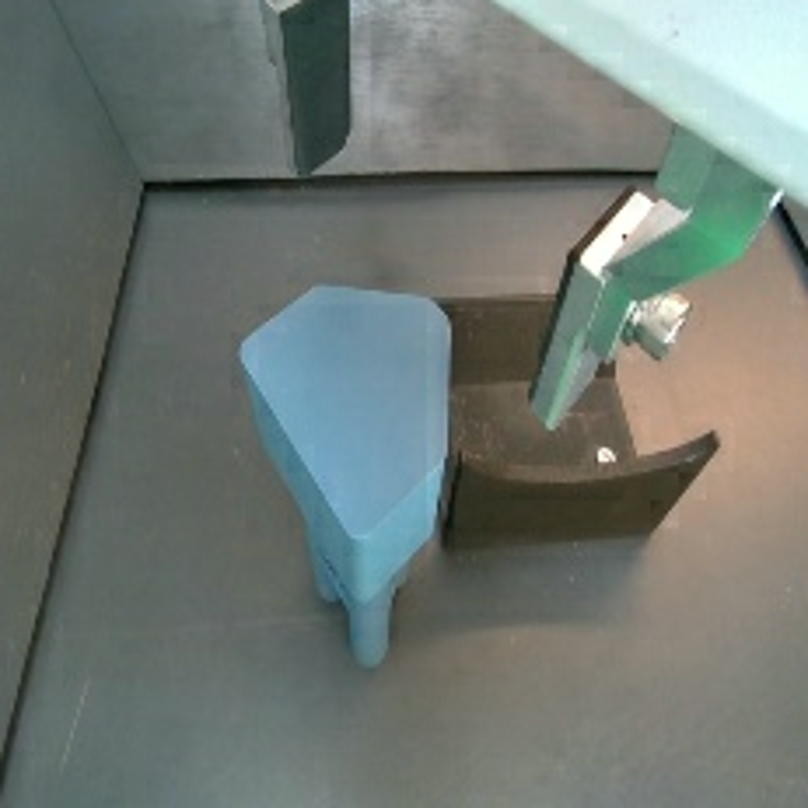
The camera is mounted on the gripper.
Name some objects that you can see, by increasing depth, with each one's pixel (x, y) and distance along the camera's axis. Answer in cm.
- blue plastic part: [348, 386], 16.5 cm
- black plastic part: [508, 477], 25.2 cm

